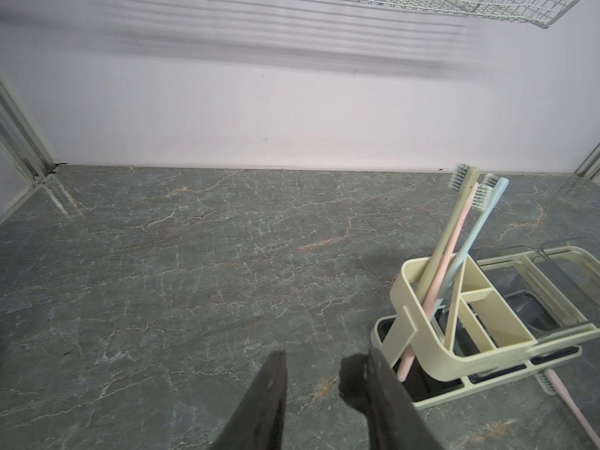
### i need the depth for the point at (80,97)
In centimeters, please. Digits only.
44.1

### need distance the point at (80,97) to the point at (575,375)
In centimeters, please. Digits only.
76.7

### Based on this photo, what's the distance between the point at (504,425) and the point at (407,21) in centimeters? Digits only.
51.2

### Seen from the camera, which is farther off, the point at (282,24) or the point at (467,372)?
point at (282,24)

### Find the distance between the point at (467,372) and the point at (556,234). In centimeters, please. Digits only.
41.4

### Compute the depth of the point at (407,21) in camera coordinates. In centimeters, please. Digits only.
39.0

